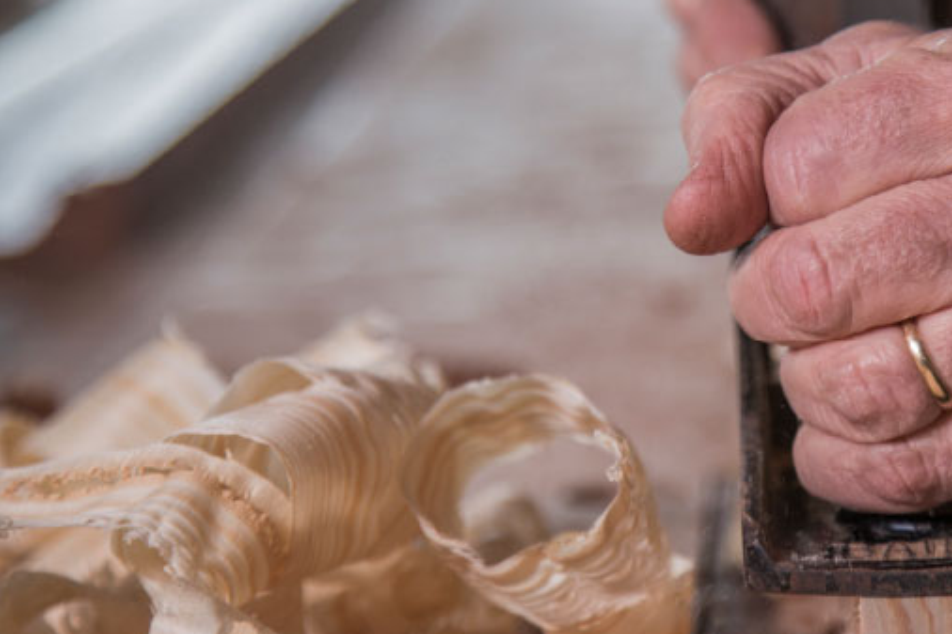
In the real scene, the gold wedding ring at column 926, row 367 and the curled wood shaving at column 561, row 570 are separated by 68 millimetres, point to point.
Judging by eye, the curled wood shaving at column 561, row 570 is 342 millimetres from the camera.
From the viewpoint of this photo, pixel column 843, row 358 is 337 millimetres away.
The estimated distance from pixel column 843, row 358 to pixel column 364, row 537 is 89 millimetres.
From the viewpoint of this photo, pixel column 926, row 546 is 341 millimetres away.
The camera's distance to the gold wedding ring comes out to 334 millimetres.
